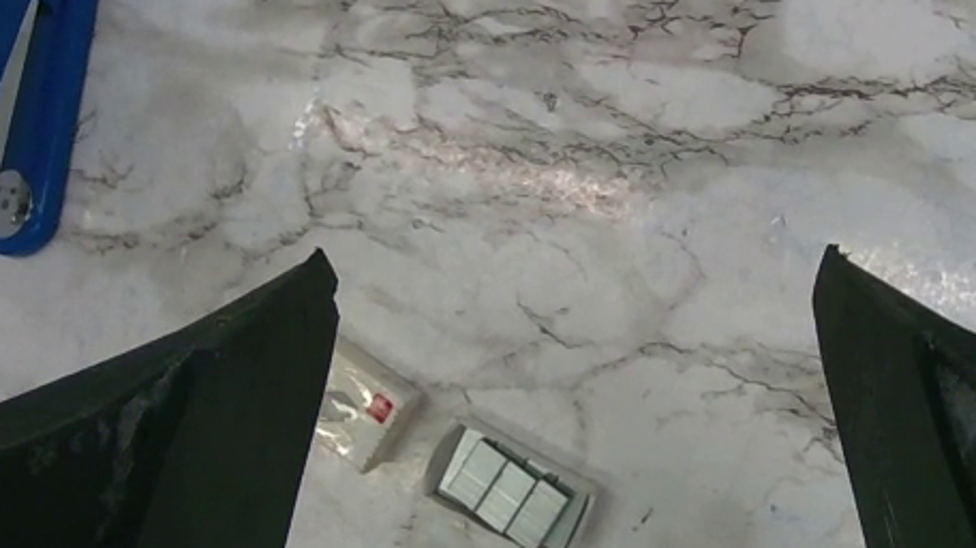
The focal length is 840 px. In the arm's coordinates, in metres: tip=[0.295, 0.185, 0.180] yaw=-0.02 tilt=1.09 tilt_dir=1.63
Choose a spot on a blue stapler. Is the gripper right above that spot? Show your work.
Blue stapler: at (5, 46)
Going straight down, the gripper lands at: (660, 321)
Gap right in the picture ≈ -0.250 m
Gap up in the picture ≈ 0.109 m
Picture right, in the arm's axes = (cos(yaw), sin(yaw)) = (cos(-0.02), sin(-0.02)) = (1.000, -0.020)
Picture up, in the arm's axes = (-sin(yaw), cos(yaw)) = (0.020, 1.000)
Move = gap right · picture right + gap up · picture up = -0.250 · (1.000, -0.020) + 0.109 · (0.020, 1.000) = (-0.248, 0.114) m
New position = tip + move = (0.295, 0.185) + (-0.248, 0.114) = (0.047, 0.299) m
Length of the move = √((-0.248)² + 0.114²) = 0.273 m
Lined up (within 0.02 m)? 0.273 ≥ 0.02, so no
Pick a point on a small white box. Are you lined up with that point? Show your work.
Small white box: at (371, 403)
Going straight down, the gripper lands at: (660, 321)
Gap right in the picture ≈ -0.103 m
Gap up in the picture ≈ -0.028 m
Picture right, in the arm's axes = (cos(yaw), sin(yaw)) = (cos(-0.02), sin(-0.02)) = (1.000, -0.020)
Picture up, in the arm's axes = (-sin(yaw), cos(yaw)) = (0.020, 1.000)
Move = gap right · picture right + gap up · picture up = -0.103 · (1.000, -0.020) + (-0.028) · (0.020, 1.000) = (-0.104, -0.026) m
New position = tip + move = (0.295, 0.185) + (-0.104, -0.026) = (0.191, 0.159) m
Length of the move = √((-0.104)² + (-0.026)²) = 0.107 m
Lined up (within 0.02 m)? 0.107 ≥ 0.02, so no
